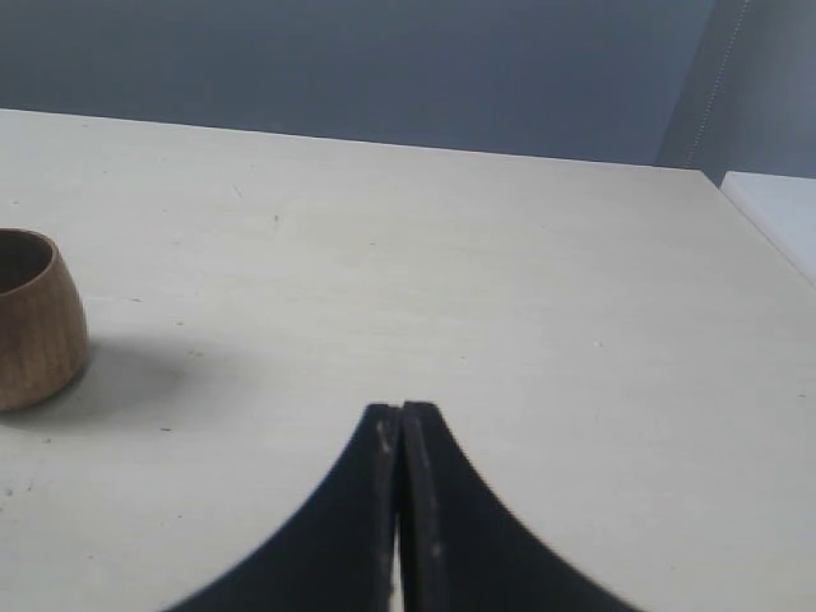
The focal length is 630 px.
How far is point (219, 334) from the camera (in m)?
0.395
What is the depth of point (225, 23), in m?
0.830
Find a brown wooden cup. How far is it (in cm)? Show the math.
Position in the image: (32, 319)
Endpoints: (44, 236), (44, 400)
Apparent size = 400 - 236 = 164 px
True size ~ 8.4 cm
Distance = focal length * true size / apparent size = 630 * 8.4 / 164 = 32.3 cm
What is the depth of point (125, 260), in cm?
45.0
